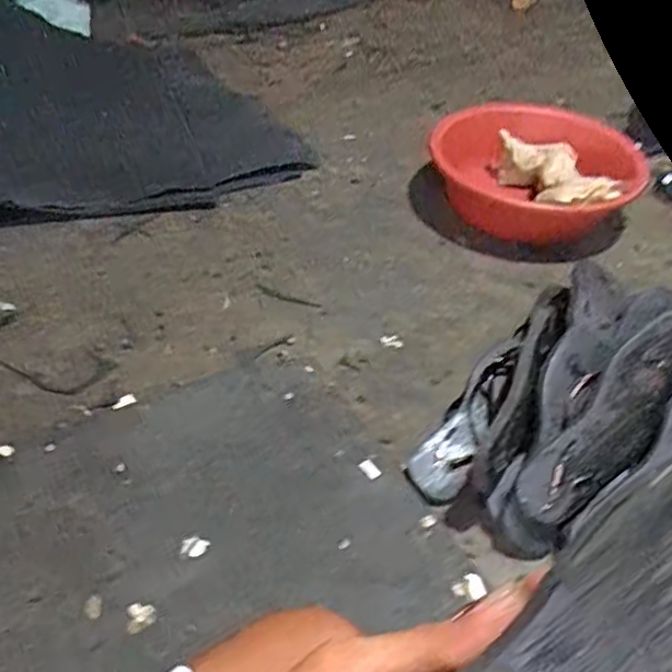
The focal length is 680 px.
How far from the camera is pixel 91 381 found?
84.3 cm

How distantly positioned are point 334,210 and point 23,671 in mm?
824

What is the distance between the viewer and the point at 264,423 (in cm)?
81.4

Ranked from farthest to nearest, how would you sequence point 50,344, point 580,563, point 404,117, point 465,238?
point 404,117 → point 465,238 → point 50,344 → point 580,563

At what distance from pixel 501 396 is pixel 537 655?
0.61m

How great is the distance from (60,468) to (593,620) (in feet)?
2.17

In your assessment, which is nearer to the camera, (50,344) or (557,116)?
(50,344)

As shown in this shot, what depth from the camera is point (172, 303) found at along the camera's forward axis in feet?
3.12

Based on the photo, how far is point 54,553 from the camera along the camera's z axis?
0.67 meters

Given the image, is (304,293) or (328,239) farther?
(328,239)

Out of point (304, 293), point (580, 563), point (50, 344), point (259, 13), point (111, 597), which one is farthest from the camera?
point (259, 13)

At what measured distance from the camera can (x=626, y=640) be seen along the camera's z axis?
0.20 metres

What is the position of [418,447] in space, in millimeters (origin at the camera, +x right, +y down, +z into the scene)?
(95, 128, 785)

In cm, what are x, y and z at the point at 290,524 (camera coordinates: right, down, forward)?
(-4.7, 19.4, 70.2)

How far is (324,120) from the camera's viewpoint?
1.59 meters

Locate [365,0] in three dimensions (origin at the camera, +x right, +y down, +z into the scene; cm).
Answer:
(8.5, -97.9, 199.6)

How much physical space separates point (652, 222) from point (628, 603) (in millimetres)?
1142

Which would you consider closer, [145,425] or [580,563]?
[580,563]

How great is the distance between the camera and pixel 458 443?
77.0 centimetres

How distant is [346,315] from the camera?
38.22 inches

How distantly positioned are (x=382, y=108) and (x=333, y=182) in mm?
496

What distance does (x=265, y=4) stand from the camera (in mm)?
1878

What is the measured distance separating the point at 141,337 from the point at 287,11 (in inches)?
52.73
